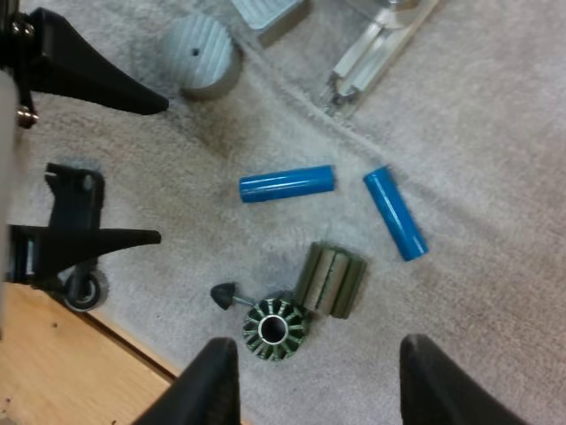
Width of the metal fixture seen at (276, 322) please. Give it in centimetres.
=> 4.1 cm
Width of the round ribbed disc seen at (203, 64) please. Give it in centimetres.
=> 4.7 cm
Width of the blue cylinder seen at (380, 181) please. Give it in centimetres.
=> 1.7 cm
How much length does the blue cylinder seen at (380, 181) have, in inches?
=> 2.5 in
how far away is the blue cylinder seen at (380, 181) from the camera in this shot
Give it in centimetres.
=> 35.8 cm
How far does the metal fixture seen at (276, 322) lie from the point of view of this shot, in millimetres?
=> 345 mm
